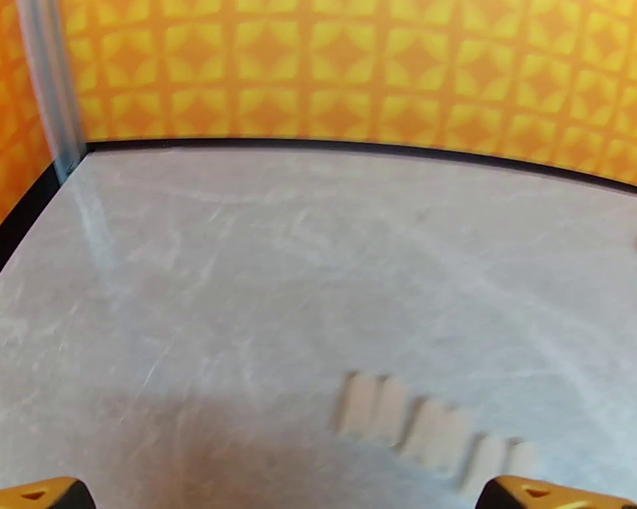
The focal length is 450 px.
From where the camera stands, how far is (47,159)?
1.474 feet

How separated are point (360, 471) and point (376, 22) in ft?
1.295

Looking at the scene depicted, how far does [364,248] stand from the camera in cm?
34.1

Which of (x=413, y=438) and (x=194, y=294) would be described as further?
(x=194, y=294)

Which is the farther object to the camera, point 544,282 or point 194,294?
point 544,282

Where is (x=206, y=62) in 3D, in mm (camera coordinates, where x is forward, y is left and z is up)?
(430, 113, 205)

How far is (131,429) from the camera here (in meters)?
0.217

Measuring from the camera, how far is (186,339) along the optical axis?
26.8cm

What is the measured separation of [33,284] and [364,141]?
36.5cm

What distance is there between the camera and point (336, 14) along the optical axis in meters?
0.396

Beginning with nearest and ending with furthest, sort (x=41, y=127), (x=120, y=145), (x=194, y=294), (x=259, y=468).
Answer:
(x=259, y=468) → (x=194, y=294) → (x=41, y=127) → (x=120, y=145)

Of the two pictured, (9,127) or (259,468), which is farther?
(9,127)

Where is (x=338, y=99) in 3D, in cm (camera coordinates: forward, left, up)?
(45.7, -2.4, 16.6)

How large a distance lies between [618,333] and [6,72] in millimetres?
614

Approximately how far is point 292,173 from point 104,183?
18.7 centimetres

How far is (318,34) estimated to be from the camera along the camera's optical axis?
411 mm

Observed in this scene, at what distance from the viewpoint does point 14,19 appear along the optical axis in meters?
0.330

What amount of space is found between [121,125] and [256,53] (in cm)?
18.3

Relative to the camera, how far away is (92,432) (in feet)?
0.693

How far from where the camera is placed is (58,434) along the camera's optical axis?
8.12 inches

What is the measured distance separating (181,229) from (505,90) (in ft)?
1.208

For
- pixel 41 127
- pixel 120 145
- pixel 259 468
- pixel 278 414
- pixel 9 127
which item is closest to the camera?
pixel 259 468

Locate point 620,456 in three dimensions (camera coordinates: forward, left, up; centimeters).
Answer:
(20.8, -19.8, -12.2)
